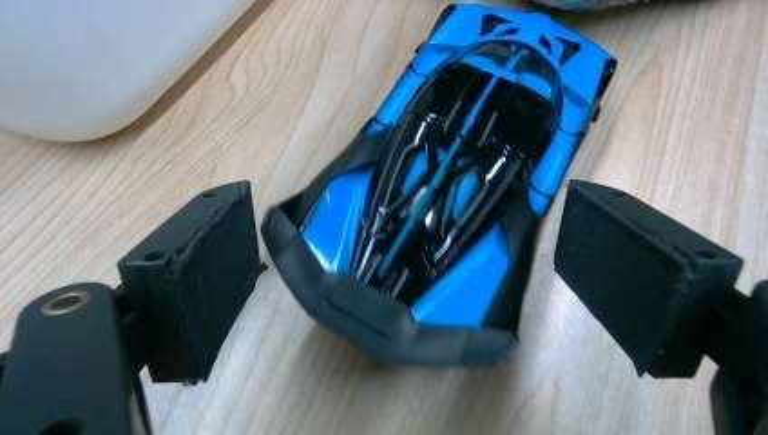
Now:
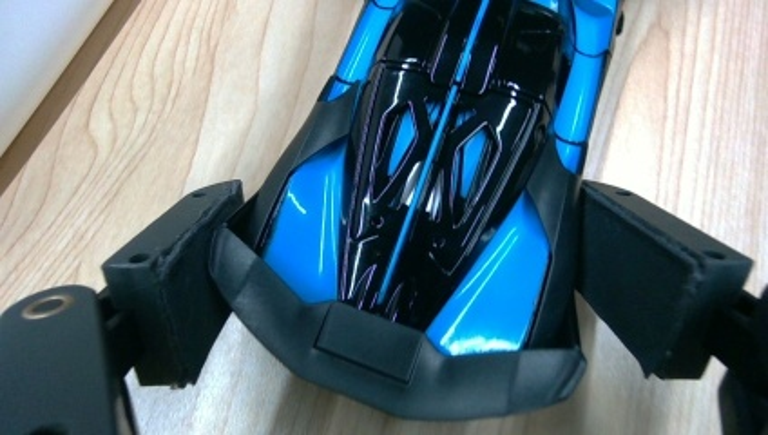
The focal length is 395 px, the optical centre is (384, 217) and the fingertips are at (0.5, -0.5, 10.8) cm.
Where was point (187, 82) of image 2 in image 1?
[304, 58]
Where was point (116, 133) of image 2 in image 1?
[250, 84]
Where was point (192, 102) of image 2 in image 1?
[306, 73]
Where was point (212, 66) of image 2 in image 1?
[323, 49]
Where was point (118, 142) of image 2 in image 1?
[250, 90]
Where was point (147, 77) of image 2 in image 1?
[275, 50]
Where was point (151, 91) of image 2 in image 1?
[277, 60]
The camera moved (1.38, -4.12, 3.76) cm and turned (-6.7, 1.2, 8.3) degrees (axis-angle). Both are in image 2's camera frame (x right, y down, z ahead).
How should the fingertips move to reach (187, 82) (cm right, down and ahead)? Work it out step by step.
Match in image 1: (304, 58)
Lens distortion: small
Without the rotation = (304, 58) rotated by (6.7, -1.2, -8.3) degrees = (264, 16)
Shift in x = 264 - 187 = 77 px
Pixels from centre = 264 - 384 = -120 px
Depth = (focal length · move right - pixels from centre · move ahead) / shift = (395 · 1.38 - (-120) · 3.76) / 77 = (545.1 - (-451.2)) / 77 = 996.3 / 77 = 12.9 cm
Right of the camera = (x - centre x) · depth / focal length = (187 - 384) · 12.9 / 395 = -6.4 cm
Down from the camera = (y - centre y) · depth / focal length = (82 - 217) · 12.9 / 395 = -4.4 cm
From the fingertips = (right, down, depth) - fingertips = (-6.4, -4.4, 12.9) - (0.5, -0.5, 10.8) = (-6.9, -3.9, 2.1) cm
Between the fingers? no
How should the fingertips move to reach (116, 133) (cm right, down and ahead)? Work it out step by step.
Match in image 1: (250, 84)
Lens distortion: small
Without the rotation = (250, 84) rotated by (6.7, -1.2, -8.3) degrees = (212, 52)
Shift in x = 212 - 116 = 96 px
Pixels from centre = 212 - 384 = -172 px
Depth = (focal length · move right - pixels from centre · move ahead) / shift = (395 · 1.38 - (-172) · 3.76) / 96 = (545.1 - (-646.72)) / 96 = 1191.82 / 96 = 12.4 cm
Right of the camera = (x - centre x) · depth / focal length = (116 - 384) · 12.4 / 395 = -8.4 cm
Down from the camera = (y - centre y) · depth / focal length = (133 - 217) · 12.4 / 395 = -2.6 cm
From the fingertips = (right, down, depth) - fingertips = (-8.4, -2.6, 12.4) - (0.5, -0.5, 10.8) = (-8.9, -2.1, 1.6) cm
Between the fingers? no
